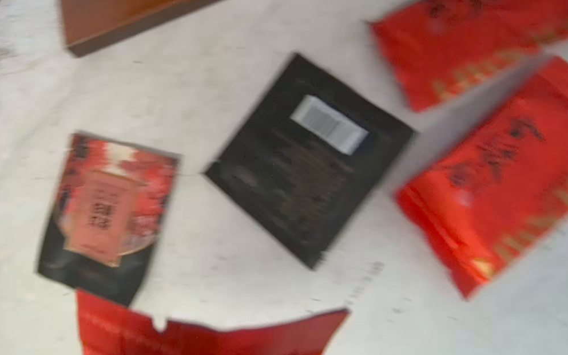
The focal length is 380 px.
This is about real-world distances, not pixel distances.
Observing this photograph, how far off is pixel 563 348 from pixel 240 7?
0.231m

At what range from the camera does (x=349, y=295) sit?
0.214 meters

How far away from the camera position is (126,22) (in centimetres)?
23.2

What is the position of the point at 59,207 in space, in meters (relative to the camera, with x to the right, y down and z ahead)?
(-0.145, 0.019, 0.224)

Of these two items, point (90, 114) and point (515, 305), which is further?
point (90, 114)

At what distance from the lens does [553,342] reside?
207 mm

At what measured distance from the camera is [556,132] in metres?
0.213

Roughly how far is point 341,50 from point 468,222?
10.7 cm

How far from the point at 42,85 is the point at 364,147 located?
219mm

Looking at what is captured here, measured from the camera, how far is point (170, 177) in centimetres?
22.5

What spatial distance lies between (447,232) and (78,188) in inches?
8.14

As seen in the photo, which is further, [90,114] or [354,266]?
[90,114]

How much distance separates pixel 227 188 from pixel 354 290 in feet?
0.275

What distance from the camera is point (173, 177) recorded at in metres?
0.225

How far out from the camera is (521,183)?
208 mm

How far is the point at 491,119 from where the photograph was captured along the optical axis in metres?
0.210

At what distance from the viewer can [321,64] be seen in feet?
0.774

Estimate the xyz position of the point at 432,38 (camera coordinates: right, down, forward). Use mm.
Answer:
(73, -68, 224)

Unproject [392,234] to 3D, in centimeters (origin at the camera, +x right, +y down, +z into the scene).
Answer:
(5.2, 2.7, 21.8)

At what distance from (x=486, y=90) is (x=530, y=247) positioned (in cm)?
7.5
